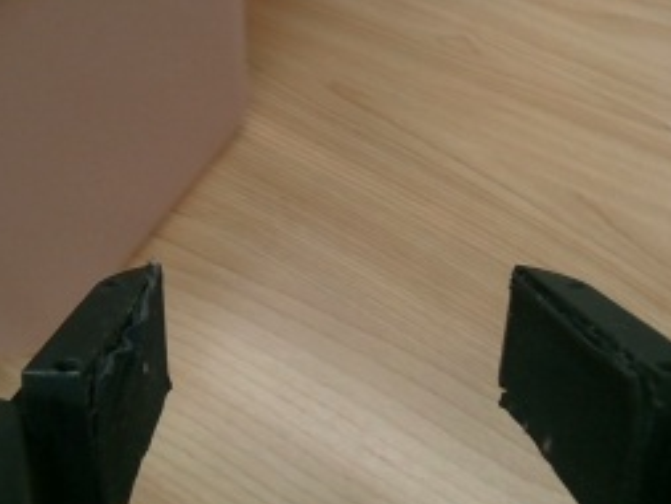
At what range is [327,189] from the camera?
0.24 meters

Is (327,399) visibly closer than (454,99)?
Yes

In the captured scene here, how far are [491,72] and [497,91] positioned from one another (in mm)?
11

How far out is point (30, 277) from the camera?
168 mm

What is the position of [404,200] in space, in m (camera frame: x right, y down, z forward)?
(0.028, -0.021, 0.239)

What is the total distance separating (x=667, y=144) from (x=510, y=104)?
0.224 feet

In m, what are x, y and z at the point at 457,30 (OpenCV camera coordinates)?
(0.059, -0.108, 0.290)

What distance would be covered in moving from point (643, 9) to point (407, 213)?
180 mm

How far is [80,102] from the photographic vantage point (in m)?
0.15

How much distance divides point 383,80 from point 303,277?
108 mm

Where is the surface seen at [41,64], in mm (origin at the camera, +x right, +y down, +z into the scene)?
(-71, -45, 133)

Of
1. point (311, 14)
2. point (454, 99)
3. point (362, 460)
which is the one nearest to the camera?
point (362, 460)

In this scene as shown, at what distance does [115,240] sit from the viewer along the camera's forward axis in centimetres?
19.9

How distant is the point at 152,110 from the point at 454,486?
15.6 cm

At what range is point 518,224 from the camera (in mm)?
238

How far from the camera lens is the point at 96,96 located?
0.514 feet

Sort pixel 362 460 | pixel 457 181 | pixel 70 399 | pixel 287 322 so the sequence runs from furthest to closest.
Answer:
pixel 457 181, pixel 287 322, pixel 362 460, pixel 70 399

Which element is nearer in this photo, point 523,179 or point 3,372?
point 3,372

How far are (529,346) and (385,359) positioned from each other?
11.2cm

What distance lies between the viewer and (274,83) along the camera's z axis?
0.27 m

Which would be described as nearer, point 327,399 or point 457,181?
point 327,399

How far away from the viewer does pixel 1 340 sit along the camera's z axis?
0.18 m

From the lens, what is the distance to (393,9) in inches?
11.60
